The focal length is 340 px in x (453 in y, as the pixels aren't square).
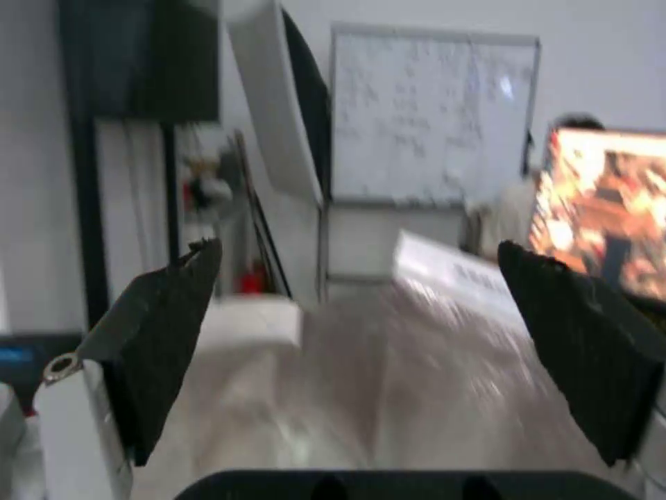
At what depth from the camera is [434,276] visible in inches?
11.92

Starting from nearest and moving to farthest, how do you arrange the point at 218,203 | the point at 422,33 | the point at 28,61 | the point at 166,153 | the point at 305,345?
the point at 305,345
the point at 28,61
the point at 166,153
the point at 218,203
the point at 422,33

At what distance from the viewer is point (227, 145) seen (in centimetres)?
261.3

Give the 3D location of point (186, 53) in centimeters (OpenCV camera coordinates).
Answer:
(-49.6, -49.5, 111.4)

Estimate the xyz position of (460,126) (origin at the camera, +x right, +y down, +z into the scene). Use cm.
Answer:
(98.6, -73.8, 264.5)

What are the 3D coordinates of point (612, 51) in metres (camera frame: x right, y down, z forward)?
(2.161, -1.163, 2.595)

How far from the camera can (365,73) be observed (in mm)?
2483

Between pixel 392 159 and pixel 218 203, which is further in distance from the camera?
pixel 392 159

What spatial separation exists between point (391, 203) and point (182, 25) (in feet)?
6.259

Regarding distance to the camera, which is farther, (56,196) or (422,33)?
(422,33)

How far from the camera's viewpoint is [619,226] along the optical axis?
1037mm

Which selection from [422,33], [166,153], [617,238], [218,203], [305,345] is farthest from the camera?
[422,33]

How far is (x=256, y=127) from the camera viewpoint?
183.2 cm

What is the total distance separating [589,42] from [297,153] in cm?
250.7

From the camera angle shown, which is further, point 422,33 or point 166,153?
point 422,33

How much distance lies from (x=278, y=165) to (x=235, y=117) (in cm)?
104.8

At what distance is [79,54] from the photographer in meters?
0.680

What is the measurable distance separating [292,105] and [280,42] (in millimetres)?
198

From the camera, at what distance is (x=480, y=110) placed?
8.633ft

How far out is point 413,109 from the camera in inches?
101.39

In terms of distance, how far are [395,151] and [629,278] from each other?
179.0 cm

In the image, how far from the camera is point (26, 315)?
28.21 inches

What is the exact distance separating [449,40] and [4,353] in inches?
107.32
